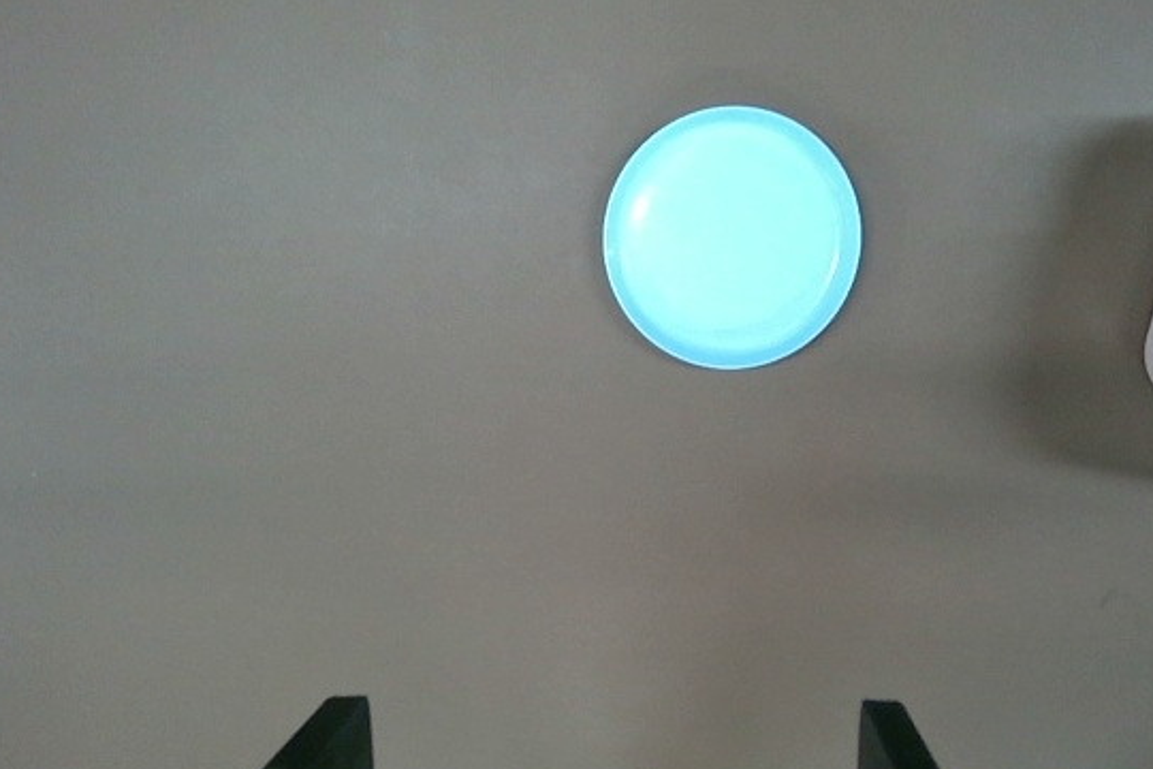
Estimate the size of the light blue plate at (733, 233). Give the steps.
True size ≈ 18.4 cm
Edge pixels: (732, 107), (732, 368)
Apparent size = 368 − 107 = 261 px
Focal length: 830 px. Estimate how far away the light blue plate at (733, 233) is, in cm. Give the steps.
Depth = focal length × true size ÷ apparent size = 830 × 18.4 ÷ 261 = 58.5 cm
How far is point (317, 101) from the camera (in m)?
0.606
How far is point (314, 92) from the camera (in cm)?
60.4
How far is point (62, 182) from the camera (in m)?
0.626
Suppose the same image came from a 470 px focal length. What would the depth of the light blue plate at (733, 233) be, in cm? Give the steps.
Depth = focal length × true size ÷ apparent size = 470 × 18.4 ÷ 261 = 33.1 cm
